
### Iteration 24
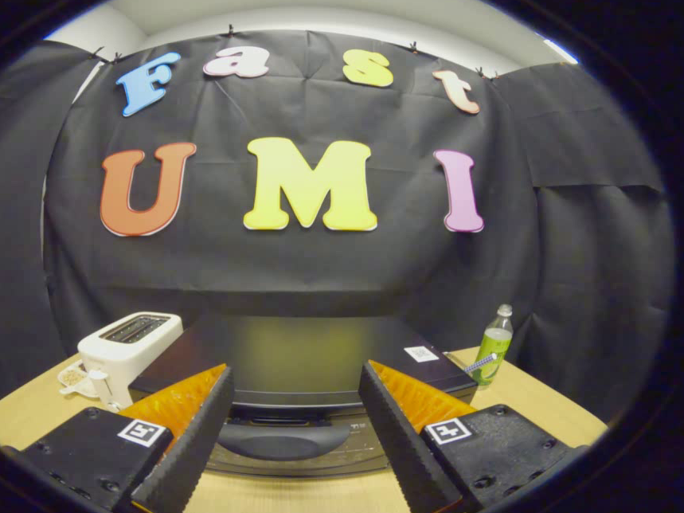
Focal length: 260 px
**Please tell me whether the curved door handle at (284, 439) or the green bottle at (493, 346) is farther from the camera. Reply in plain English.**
The green bottle is further away.

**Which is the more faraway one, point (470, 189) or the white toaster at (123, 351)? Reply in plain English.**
My answer is point (470, 189).

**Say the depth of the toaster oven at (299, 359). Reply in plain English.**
Somewhere near 9.6 in.


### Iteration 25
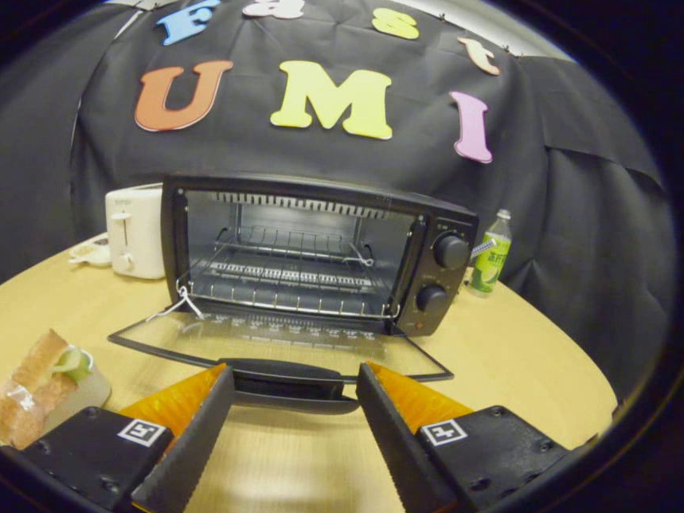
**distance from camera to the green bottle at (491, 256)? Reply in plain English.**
It's roughly 18.3 in from the lens.

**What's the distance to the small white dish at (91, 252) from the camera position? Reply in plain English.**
About 12.8 in from the camera.


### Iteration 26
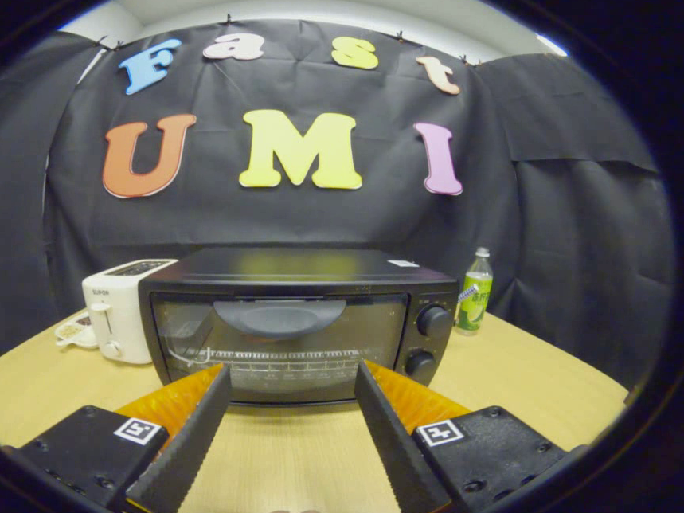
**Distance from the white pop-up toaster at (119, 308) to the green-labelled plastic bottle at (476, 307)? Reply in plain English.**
Roughly 23.9 in.

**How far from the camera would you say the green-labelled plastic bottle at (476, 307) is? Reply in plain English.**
Roughly 18.4 in from the viewpoint.

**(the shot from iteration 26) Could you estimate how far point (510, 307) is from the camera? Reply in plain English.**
Close to 35.2 in.

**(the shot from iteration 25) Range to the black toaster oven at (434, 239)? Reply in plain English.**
It's 9.6 in away.


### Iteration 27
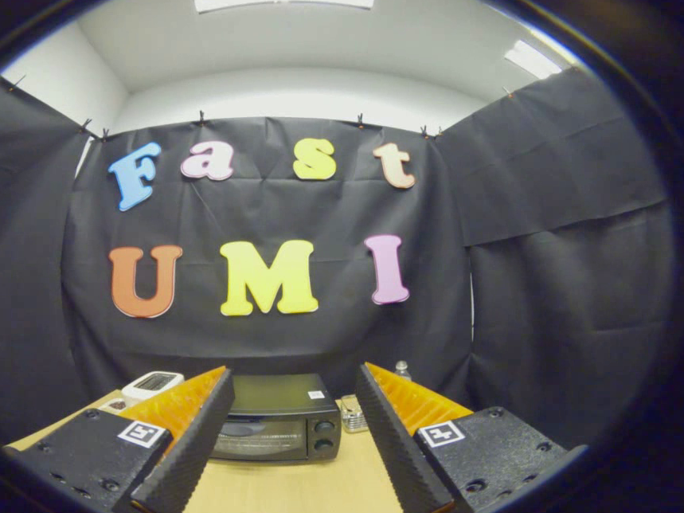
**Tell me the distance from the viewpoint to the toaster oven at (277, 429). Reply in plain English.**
Its depth is about 13.6 in.

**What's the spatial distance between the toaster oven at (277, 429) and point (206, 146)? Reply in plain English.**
I'd say 47.8 in.

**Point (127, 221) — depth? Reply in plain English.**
Point (127, 221) sits about 29.0 in away.

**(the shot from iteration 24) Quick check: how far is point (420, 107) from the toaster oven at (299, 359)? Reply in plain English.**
Roughly 37.1 in in a straight line.

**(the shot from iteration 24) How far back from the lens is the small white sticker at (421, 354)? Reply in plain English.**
It's 10.2 in away.

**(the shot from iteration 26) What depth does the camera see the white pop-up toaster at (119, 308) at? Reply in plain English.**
8.7 in from the camera.

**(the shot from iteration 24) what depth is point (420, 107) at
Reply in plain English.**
Approximately 28.7 in.

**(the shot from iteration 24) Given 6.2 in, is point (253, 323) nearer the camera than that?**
No

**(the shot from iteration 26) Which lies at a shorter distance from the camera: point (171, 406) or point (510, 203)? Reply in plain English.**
Going with point (171, 406).

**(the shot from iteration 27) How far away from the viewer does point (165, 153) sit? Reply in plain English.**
34.2 in or so.

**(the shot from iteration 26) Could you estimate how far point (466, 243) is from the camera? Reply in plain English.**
About 33.2 in from the camera.

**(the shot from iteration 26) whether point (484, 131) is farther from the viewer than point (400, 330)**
Yes

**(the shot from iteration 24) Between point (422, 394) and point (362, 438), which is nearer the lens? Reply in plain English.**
Pretty sure it's point (422, 394).

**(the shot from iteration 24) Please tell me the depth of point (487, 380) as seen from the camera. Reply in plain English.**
It's roughly 15.8 in from the lens.

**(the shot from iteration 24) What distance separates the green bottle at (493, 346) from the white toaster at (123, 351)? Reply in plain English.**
I'd say 23.5 in.

